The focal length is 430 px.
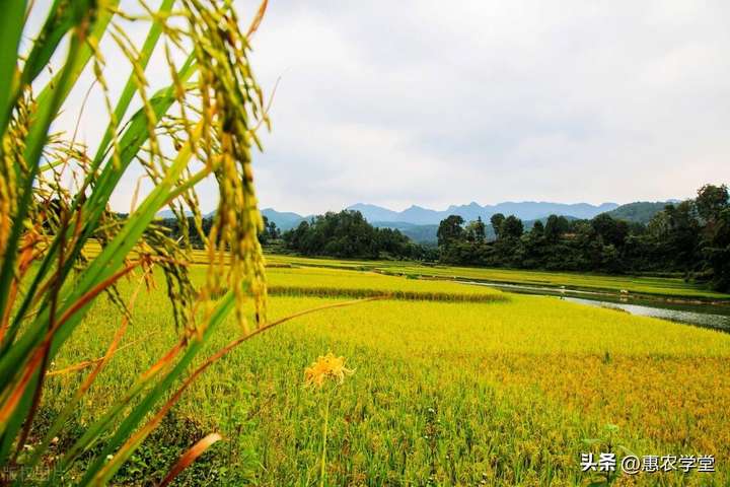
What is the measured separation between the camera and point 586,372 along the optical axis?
6.82m

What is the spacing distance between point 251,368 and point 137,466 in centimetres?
273

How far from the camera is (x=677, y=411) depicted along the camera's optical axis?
5.29m

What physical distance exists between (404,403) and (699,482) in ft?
8.45

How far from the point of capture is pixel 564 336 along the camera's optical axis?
9.88m

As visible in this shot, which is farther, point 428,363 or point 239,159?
point 428,363

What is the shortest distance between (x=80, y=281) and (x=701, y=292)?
42.4 m

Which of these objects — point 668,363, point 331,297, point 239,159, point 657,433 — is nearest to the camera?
point 239,159

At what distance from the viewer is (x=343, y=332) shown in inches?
355

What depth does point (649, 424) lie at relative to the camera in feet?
15.7

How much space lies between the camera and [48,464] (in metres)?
2.92

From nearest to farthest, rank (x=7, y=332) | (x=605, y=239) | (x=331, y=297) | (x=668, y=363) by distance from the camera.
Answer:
(x=7, y=332) → (x=668, y=363) → (x=331, y=297) → (x=605, y=239)

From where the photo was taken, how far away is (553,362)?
7.44m

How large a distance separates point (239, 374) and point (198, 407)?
1.17 metres

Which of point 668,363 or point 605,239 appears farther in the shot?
point 605,239

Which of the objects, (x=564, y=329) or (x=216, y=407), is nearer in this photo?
(x=216, y=407)

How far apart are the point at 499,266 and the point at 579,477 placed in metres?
69.3

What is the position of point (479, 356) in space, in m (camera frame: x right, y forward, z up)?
(1.98, 7.47, -1.96)

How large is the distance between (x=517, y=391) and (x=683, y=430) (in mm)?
1724

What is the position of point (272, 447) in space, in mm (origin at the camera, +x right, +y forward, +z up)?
(-697, 3234, -1536)

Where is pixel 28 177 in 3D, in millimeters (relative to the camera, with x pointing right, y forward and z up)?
(-381, 488, 75)

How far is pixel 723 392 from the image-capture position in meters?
6.16

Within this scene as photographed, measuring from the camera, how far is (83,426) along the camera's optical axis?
3.46 meters
